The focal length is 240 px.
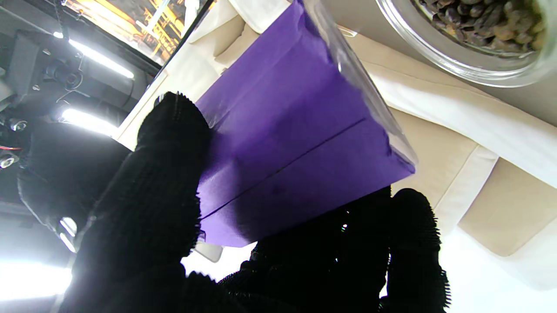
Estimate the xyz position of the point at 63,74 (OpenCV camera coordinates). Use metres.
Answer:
(-0.154, -0.068, 0.173)

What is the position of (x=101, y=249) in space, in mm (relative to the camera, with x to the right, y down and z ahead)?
(-37, 18, 51)

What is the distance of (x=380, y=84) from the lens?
0.490 m

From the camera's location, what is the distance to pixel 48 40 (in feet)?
0.530

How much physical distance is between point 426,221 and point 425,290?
0.092 ft

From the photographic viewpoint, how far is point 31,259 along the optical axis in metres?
2.290

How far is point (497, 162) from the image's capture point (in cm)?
34.2

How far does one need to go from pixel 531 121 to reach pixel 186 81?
38.69 inches

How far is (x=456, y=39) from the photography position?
0.432ft

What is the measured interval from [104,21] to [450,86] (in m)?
3.618

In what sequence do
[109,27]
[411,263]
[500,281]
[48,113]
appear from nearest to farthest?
[411,263], [48,113], [500,281], [109,27]

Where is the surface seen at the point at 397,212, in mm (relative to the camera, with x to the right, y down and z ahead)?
(58, 21, 109)

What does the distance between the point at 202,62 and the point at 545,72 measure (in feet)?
3.383

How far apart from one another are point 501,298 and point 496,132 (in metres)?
0.221

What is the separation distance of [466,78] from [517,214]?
29.5 cm

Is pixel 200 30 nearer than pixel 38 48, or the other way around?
pixel 38 48

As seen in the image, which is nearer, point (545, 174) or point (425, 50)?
point (425, 50)

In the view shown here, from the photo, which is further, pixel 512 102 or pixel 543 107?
pixel 512 102

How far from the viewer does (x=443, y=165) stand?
1.246ft

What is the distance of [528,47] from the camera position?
97 mm

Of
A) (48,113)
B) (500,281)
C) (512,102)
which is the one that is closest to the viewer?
(48,113)

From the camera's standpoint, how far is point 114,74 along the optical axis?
3216mm

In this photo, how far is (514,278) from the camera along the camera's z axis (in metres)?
0.285
